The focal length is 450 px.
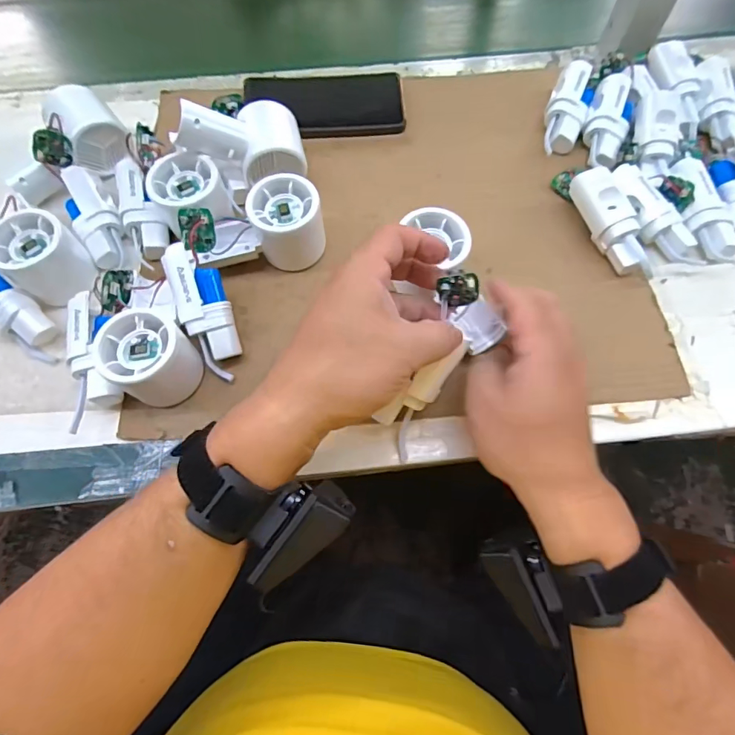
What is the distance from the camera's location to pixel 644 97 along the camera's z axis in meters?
0.422

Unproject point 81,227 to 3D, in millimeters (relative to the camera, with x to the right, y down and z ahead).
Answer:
(-247, -121, 388)

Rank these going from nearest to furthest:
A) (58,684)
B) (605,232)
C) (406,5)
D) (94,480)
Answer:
1. (58,684)
2. (94,480)
3. (605,232)
4. (406,5)

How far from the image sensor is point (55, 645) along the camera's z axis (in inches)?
8.62

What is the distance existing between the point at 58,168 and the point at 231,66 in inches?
24.93

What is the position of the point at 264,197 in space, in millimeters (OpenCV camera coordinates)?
(-83, -138, 365)

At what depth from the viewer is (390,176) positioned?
1.416ft

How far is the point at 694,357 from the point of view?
0.363 meters

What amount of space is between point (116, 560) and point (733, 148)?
1.872 feet

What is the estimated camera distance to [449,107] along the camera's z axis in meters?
0.462

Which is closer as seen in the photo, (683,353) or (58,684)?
(58,684)

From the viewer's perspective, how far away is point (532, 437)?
263mm

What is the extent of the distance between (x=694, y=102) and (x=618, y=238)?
189 mm

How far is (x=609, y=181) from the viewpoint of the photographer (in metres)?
0.379

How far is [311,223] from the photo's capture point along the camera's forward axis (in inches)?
14.16

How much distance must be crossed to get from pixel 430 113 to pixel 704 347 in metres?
0.333

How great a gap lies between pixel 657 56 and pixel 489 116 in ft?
0.568

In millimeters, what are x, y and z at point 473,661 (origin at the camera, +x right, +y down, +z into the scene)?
(90, 250, 382)

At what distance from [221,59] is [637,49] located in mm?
738

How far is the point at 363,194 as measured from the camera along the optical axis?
1.376 ft

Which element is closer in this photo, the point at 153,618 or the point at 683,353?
the point at 153,618

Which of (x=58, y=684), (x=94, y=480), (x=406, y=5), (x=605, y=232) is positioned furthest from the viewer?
(x=406, y=5)

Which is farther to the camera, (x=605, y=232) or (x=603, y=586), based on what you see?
(x=605, y=232)
